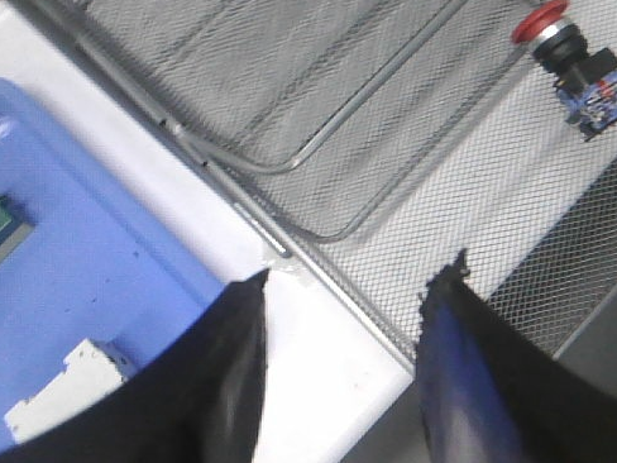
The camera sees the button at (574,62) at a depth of 335 mm.
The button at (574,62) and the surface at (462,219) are 143 mm apart.
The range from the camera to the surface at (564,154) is 439 mm.
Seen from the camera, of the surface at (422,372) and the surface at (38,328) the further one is the surface at (38,328).
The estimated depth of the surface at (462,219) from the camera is 443 mm.
